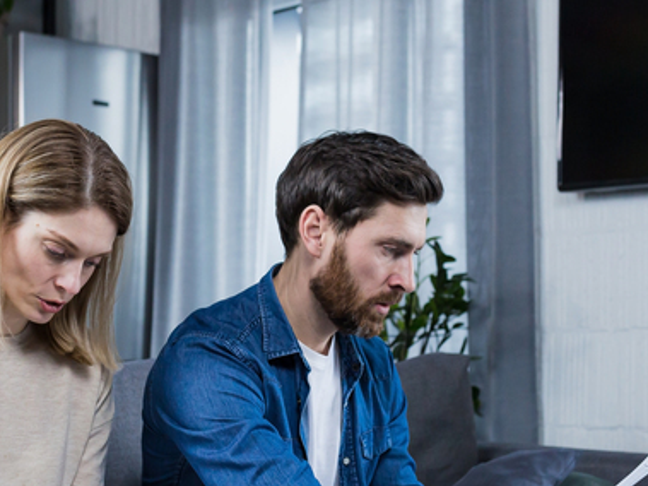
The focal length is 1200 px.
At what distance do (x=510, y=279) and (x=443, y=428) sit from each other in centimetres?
68

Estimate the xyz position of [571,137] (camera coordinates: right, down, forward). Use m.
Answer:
(0.62, -0.26, 3.03)

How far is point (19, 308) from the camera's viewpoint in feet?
4.97

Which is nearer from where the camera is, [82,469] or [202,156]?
[82,469]

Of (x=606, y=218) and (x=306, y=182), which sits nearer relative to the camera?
(x=306, y=182)

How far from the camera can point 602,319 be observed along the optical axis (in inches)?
118

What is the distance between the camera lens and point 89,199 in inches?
58.9

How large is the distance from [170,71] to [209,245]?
0.64 metres

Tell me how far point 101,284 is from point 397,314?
158 cm

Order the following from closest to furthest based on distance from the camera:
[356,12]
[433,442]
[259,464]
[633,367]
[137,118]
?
[259,464] < [433,442] < [633,367] < [356,12] < [137,118]

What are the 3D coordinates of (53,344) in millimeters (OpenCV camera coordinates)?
(-366, 138, 1613)

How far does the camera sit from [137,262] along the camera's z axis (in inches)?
164

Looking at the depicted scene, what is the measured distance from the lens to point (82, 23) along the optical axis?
4.83 metres

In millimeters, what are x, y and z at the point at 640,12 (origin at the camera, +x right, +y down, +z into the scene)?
(758, -549, 2935)

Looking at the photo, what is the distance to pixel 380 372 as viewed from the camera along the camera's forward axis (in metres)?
1.88

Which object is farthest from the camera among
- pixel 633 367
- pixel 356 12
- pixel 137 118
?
pixel 137 118

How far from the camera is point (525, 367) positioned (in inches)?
119

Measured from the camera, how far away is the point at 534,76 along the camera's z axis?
3180mm

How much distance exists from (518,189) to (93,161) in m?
1.74

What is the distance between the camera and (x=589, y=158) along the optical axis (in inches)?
118

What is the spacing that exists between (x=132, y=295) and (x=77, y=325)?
2564 millimetres

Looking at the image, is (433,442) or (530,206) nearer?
(433,442)

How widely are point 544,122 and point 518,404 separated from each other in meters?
0.74
